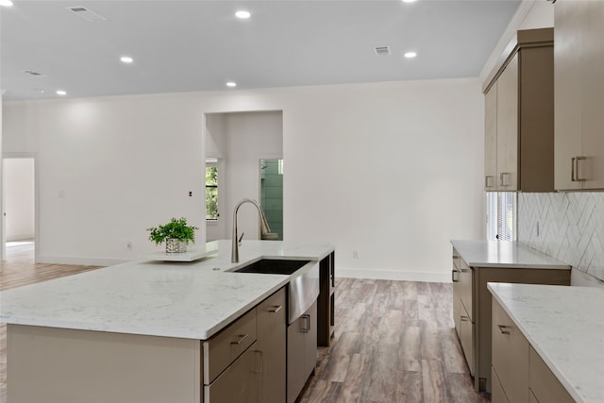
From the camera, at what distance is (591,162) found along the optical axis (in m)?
1.52

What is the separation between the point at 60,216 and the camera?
8.09 meters

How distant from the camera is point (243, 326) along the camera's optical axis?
5.84 feet

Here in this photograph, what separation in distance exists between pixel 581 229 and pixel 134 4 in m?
3.83

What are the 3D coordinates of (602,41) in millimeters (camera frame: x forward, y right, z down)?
(1433, 964, -511)

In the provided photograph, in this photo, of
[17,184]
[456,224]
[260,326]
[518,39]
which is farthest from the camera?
[17,184]

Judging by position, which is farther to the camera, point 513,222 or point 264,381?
point 513,222

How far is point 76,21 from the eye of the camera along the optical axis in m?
4.30

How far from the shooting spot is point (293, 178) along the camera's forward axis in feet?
23.1

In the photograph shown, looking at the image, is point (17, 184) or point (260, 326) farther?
point (17, 184)

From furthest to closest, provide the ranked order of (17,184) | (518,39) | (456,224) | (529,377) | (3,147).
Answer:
(17,184) > (3,147) > (456,224) > (518,39) > (529,377)

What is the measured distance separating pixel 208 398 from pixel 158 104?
271 inches

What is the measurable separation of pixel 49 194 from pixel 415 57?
22.2 feet

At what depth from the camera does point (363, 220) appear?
678cm

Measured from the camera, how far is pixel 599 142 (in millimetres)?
1449

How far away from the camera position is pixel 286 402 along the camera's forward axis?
7.93 feet

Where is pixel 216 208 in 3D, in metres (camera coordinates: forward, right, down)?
(9.02, -1.72, 0.13)

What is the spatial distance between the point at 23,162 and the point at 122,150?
6.26 m

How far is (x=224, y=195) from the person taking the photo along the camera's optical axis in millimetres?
8906

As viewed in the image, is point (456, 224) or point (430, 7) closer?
point (430, 7)

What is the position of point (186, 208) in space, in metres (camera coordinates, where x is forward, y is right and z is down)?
(7.52, -1.95, 0.11)

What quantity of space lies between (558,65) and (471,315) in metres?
1.71

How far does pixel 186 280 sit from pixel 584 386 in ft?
5.60
